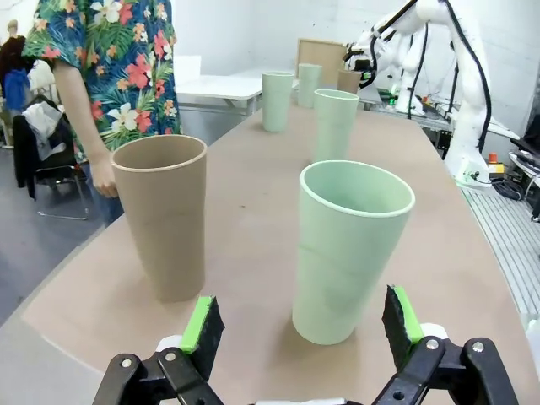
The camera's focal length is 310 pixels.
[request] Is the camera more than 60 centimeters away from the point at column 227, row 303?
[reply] No
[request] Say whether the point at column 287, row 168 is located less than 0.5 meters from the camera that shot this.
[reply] No
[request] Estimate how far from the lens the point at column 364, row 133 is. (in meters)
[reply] 0.898 meters
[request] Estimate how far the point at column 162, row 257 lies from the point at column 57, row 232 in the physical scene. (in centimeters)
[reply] 204.2 centimeters
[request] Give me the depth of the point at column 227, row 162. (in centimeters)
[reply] 64.0 centimeters
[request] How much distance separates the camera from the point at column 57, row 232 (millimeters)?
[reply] 1769 millimeters
